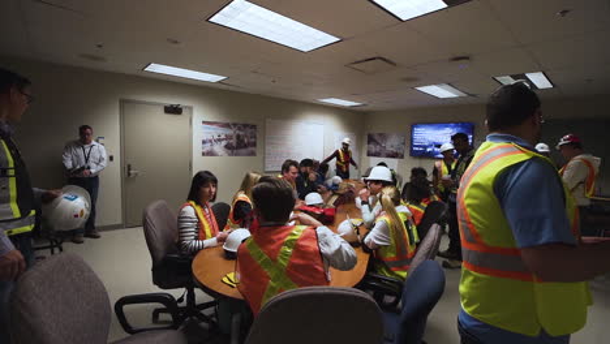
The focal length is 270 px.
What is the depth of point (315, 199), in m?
2.682
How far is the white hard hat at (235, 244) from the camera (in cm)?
169.6
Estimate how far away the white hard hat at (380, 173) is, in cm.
252.7
